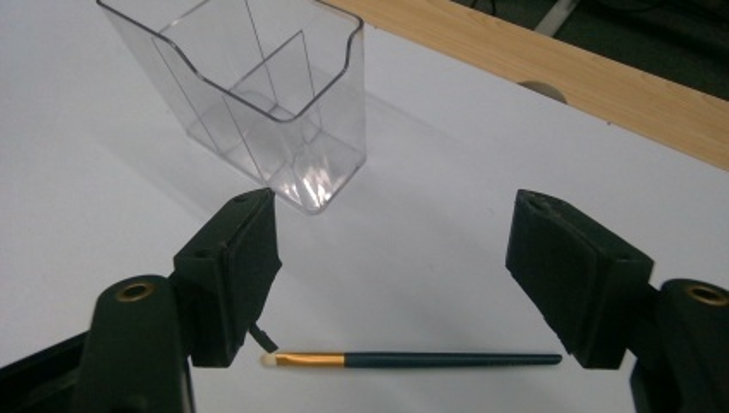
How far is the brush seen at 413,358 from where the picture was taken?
188 mm

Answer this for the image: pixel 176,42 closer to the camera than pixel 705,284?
no

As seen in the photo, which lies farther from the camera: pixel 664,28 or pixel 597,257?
pixel 664,28

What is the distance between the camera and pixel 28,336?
206 mm

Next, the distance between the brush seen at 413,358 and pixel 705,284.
142 mm

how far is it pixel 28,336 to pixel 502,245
274 mm

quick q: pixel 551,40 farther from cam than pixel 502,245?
yes

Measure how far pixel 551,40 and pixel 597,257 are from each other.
345 mm

